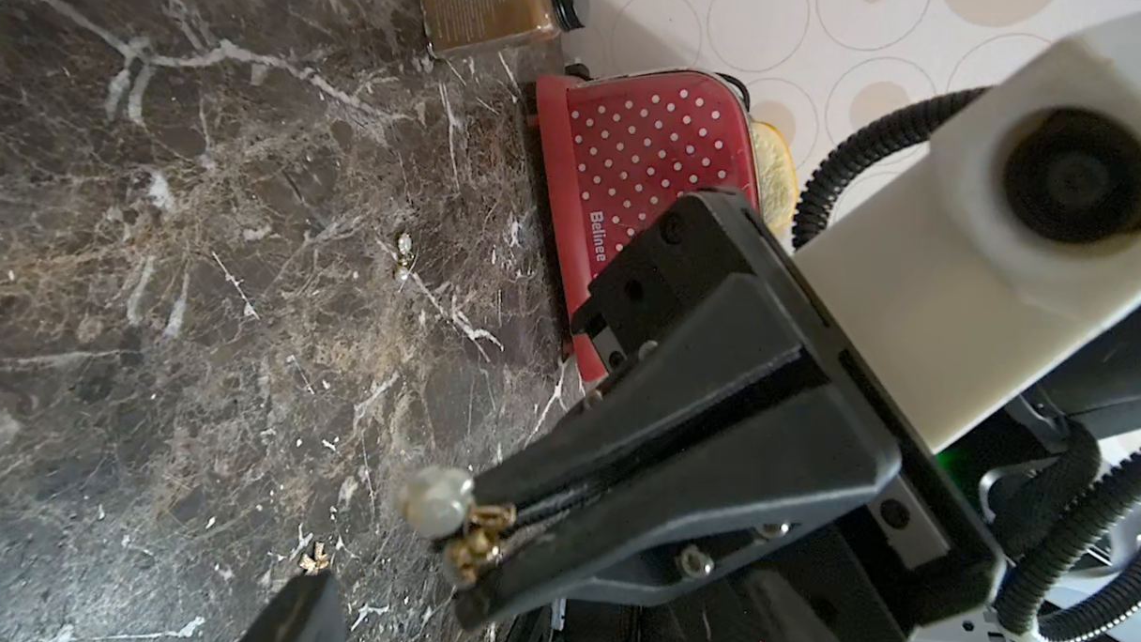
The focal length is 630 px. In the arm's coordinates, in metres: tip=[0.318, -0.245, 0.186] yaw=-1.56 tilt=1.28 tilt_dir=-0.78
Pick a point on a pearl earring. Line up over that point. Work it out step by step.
Pearl earring: at (439, 501)
Spot straight below the gripper: (521, 601)
Error right in the picture ~ -0.012 m
Error up in the picture ~ 0.014 m
Picture right, in the arm's axes = (cos(yaw), sin(yaw)) = (cos(-1.56), sin(-1.56)) = (0.011, -1.000)
Picture up, in the arm's axes = (-sin(yaw), cos(yaw)) = (1.000, 0.011)
Move = error right * picture right + error up * picture up = -0.012 * (0.011, -1.000) + 0.014 * (1.000, 0.011) = (0.014, 0.012) m
Goal = tip + move = (0.318, -0.245) + (0.014, 0.012) = (0.332, -0.233) m
Distance to move = sqrt(0.014**2 + 0.012**2) = 0.018 m
Already lined up (within 0.02 m)? 0.018 < 0.02, so yes
